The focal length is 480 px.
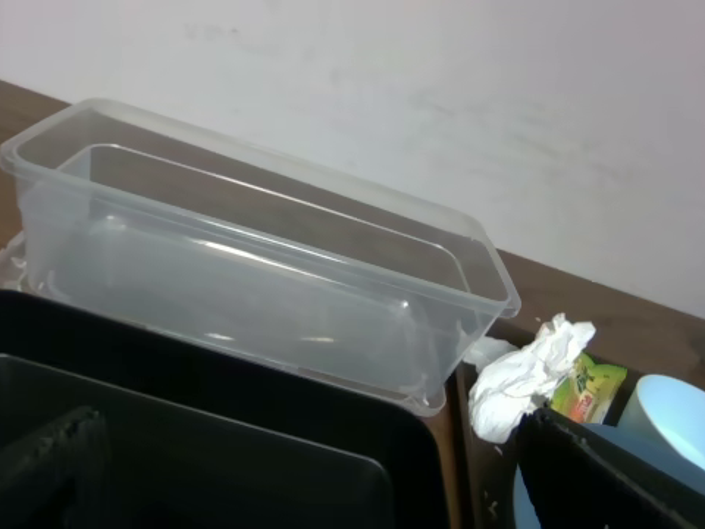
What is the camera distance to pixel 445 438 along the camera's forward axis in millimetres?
333

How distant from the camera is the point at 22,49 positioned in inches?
20.77

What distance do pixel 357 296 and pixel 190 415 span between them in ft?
0.40

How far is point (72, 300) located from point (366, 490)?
0.720ft

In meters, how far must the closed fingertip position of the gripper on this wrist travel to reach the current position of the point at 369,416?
0.20

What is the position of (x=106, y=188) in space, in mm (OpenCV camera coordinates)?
(-134, -41, 249)

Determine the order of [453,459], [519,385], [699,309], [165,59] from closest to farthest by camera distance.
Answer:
[453,459]
[519,385]
[165,59]
[699,309]

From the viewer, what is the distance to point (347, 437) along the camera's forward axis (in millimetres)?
286

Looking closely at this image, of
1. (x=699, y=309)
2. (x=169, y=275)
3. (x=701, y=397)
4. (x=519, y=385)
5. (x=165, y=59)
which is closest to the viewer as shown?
(x=169, y=275)

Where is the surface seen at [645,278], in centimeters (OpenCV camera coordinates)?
(40.1, 1.9, 68.5)

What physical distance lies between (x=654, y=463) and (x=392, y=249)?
230mm

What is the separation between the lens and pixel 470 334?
0.32m

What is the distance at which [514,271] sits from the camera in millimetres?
615

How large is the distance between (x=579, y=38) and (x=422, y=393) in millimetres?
426

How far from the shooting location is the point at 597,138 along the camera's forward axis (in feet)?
1.92

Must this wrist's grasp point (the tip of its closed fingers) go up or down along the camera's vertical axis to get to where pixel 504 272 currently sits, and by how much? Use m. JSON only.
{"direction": "up", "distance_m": 0.028}

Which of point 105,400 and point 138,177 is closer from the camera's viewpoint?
point 105,400

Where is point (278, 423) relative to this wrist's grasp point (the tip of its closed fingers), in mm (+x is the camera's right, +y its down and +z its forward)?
(-36, 61, 187)

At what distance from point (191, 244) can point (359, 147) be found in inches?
14.13

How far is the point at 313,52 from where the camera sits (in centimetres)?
53.3

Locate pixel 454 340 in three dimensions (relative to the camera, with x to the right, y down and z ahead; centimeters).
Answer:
(6.6, 5.0, 31.9)

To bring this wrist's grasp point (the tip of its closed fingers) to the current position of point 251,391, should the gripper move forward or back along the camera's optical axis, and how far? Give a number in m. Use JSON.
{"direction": "forward", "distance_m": 0.176}

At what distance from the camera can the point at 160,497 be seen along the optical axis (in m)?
0.23

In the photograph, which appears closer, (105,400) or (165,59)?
(105,400)

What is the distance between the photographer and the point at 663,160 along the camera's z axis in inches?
23.55

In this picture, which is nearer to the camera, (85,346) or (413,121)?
(85,346)

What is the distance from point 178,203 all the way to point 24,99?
32.0 centimetres
